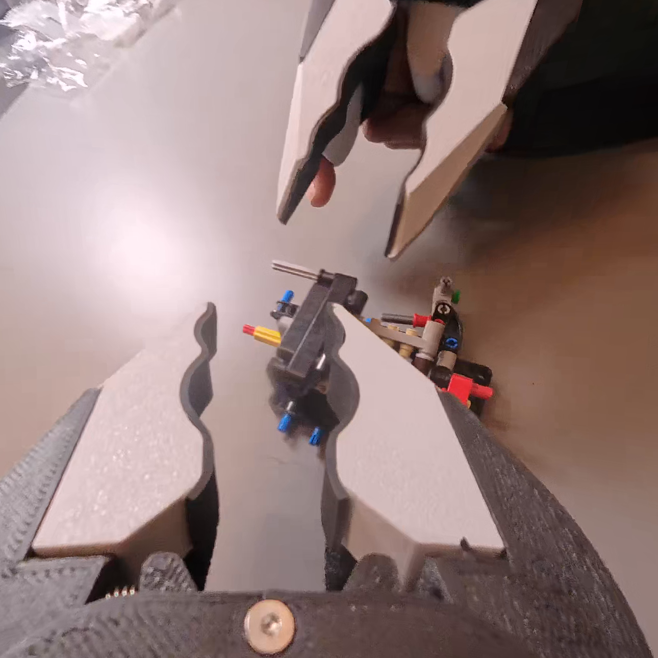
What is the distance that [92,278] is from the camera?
0.809ft

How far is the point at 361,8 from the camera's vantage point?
6.94 inches

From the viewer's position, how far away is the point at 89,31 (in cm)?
41.3

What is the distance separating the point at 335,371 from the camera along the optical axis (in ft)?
0.353

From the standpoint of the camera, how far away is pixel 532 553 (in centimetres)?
6.6

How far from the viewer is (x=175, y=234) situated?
26.6 cm

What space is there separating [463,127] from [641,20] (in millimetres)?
167

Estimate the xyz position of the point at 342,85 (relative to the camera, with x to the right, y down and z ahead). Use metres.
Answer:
(0.003, -0.097, 0.174)

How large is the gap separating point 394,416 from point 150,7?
0.548 metres

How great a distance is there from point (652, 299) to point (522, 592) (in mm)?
218

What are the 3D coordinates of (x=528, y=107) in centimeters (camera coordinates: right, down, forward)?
(11.9, -13.6, 28.3)

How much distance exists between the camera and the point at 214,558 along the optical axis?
6.36 inches

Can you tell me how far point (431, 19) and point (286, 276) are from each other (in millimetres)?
134

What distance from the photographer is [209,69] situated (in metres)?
0.380

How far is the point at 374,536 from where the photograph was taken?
0.068m

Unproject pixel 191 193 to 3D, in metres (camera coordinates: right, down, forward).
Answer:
(-0.102, -0.095, 0.288)

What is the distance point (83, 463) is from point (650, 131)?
354 mm

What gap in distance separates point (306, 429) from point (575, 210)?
0.203 m
